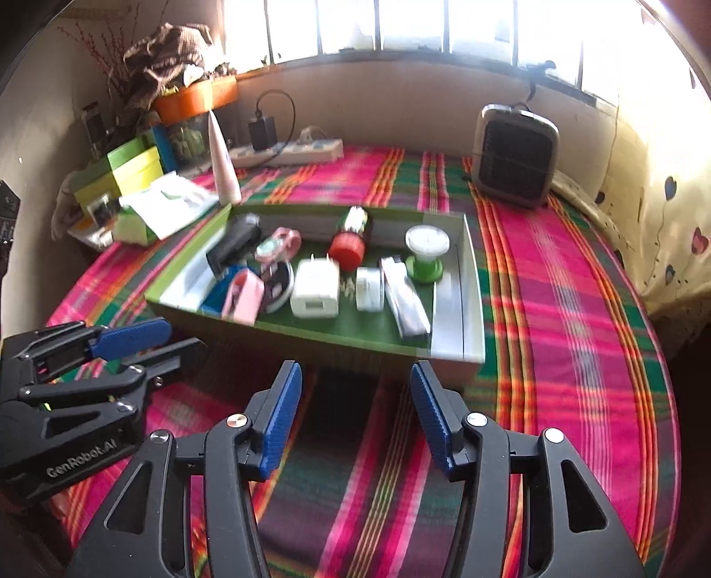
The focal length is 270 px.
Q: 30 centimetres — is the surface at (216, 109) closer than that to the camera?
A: No
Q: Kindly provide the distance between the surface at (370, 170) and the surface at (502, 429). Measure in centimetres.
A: 41.1
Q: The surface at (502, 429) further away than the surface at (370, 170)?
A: No
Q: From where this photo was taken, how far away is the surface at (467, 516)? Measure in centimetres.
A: 4.3
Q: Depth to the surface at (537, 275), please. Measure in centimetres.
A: 22.0
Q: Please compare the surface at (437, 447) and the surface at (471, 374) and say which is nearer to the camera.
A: surface at (437, 447)
